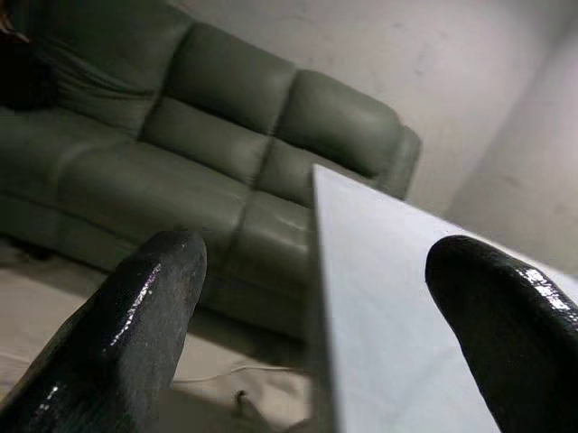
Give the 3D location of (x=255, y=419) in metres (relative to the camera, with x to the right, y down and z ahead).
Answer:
(-0.092, 0.525, 0.960)

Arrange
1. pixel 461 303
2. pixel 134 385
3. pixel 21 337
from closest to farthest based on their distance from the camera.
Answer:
pixel 134 385, pixel 461 303, pixel 21 337

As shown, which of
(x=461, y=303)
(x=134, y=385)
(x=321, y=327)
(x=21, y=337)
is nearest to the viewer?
(x=134, y=385)

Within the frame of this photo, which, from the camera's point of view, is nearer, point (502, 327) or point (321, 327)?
point (502, 327)

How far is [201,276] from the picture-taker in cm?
10.1

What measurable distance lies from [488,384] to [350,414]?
6.20 inches

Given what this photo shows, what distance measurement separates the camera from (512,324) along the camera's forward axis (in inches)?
2.75

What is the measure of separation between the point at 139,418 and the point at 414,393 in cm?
23.9

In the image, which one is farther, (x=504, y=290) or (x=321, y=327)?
(x=321, y=327)

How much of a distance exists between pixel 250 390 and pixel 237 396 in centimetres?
4.9

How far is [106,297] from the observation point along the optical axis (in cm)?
6.6

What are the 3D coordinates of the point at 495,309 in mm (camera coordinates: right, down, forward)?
(42, 19, 75)

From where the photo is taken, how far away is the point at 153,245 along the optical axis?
3.31 inches

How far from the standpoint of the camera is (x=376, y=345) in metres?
0.29

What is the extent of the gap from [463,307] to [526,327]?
0.067 ft

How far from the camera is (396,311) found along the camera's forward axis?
1.193ft

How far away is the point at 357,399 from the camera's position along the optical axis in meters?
0.23

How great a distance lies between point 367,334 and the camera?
11.90 inches

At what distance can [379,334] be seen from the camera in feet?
1.02

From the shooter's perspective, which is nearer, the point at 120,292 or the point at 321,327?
the point at 120,292

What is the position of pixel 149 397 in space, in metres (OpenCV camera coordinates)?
(-0.027, 0.034, 0.070)

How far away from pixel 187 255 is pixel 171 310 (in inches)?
0.56
